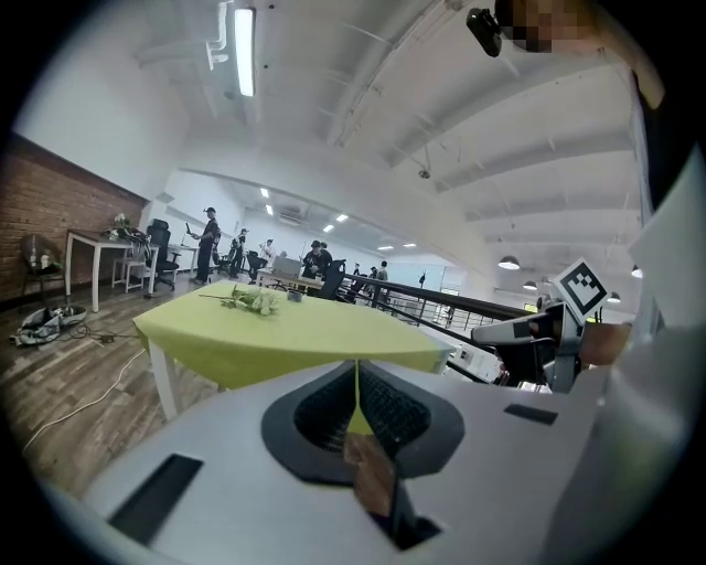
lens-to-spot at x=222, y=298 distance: 0.5 meters
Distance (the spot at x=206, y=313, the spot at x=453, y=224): 5.2 meters
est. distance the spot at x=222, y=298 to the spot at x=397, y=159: 3.8 meters
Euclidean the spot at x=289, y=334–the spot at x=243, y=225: 6.4 meters
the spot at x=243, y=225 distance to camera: 5.2 meters
